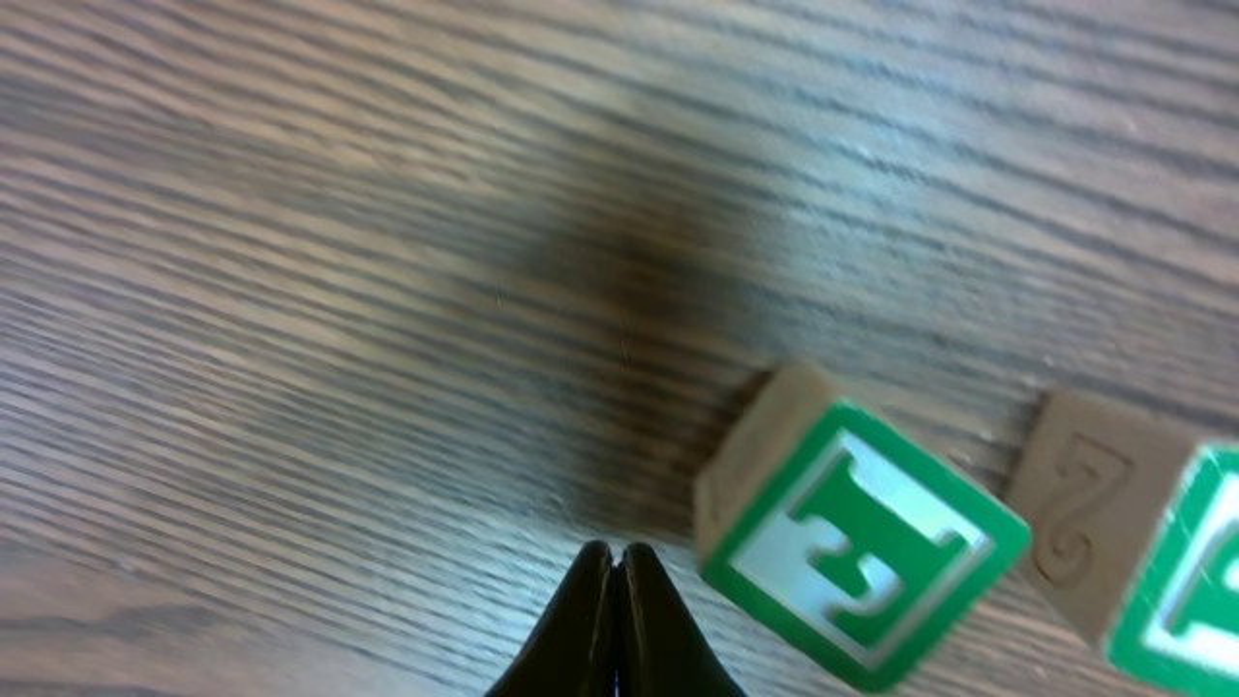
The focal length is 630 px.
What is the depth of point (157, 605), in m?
0.125
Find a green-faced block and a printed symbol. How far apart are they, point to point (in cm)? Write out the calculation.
Green-faced block: pixel (858, 543), depth ≈ 7.6 cm
Printed symbol: pixel (1094, 471), depth ≈ 8.4 cm
Gap in the image plane ≈ 3.6 cm
Depth gap = 8.4 - 7.6 = 0.8 cm
Distance = sqrt(gap in the image plane^2 + depth gap^2) = sqrt(3.6^2 + 0.8^2) = 3.7 cm
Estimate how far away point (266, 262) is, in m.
0.111
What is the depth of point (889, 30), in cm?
9.4
